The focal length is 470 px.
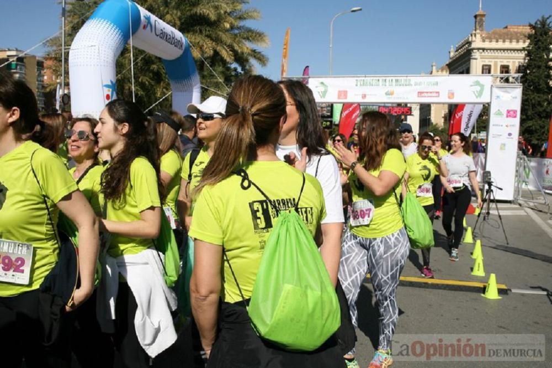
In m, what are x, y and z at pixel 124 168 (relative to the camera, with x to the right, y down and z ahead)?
(-0.87, -0.09, 2.68)

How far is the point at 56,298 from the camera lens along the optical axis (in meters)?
2.20

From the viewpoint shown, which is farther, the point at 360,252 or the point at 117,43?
the point at 117,43

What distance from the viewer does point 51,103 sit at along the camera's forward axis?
21.8m

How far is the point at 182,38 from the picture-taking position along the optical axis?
10133mm

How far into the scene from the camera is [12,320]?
220cm

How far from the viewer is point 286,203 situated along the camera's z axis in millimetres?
1782

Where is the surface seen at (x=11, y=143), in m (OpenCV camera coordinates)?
(-1.24, -0.19, 2.20)

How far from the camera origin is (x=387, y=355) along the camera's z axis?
11.9 ft

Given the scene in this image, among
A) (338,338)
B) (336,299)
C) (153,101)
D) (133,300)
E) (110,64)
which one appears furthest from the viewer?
(153,101)

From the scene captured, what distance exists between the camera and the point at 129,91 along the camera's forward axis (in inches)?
803

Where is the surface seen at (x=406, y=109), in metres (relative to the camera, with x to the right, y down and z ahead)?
(9.18, -5.26, 32.84)

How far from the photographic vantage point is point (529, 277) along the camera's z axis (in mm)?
6305

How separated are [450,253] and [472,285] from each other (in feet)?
5.25

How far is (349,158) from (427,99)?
11693 millimetres

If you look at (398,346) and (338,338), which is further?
(398,346)

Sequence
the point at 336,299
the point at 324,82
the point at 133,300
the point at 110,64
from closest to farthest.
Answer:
the point at 336,299, the point at 133,300, the point at 110,64, the point at 324,82

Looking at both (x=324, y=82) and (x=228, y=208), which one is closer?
(x=228, y=208)

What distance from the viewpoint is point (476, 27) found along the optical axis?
76750mm

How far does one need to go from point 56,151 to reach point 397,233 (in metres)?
3.14

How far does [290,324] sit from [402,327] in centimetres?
325

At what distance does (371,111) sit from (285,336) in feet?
8.51

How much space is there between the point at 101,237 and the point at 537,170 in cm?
1863
